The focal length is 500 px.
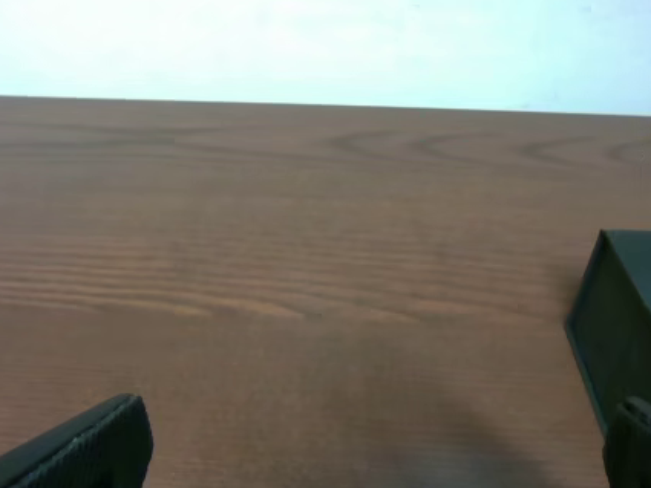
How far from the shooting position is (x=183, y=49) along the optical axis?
61.3 cm

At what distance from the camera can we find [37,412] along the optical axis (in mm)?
284

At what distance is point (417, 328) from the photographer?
0.320 meters

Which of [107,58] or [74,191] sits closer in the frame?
[74,191]

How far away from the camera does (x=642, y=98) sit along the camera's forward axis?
58.1 cm

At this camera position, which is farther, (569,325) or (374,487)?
(569,325)

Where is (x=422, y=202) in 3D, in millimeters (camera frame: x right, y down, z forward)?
(86, -37, 437)

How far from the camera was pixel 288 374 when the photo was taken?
29.6 cm

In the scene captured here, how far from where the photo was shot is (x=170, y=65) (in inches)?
24.59

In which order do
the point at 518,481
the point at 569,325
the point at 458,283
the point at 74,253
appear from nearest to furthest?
the point at 518,481, the point at 569,325, the point at 458,283, the point at 74,253

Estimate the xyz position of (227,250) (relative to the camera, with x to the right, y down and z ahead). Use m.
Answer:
(-0.074, 0.005, 0.391)

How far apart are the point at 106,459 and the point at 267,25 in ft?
1.908

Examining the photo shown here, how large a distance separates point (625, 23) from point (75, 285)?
24.33 inches

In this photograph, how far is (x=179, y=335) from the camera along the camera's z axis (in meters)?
0.323

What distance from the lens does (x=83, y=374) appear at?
0.303 metres

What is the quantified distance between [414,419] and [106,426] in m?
0.212

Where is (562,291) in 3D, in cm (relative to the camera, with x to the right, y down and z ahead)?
(17.1, 3.4, 34.2)

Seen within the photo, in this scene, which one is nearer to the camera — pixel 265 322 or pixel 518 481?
pixel 518 481

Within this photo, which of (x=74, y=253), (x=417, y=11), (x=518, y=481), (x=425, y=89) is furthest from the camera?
(x=425, y=89)

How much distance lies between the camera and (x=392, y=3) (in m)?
0.561

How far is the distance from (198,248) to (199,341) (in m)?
0.096

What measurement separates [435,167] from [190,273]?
25.4 cm

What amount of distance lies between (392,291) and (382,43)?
358 mm
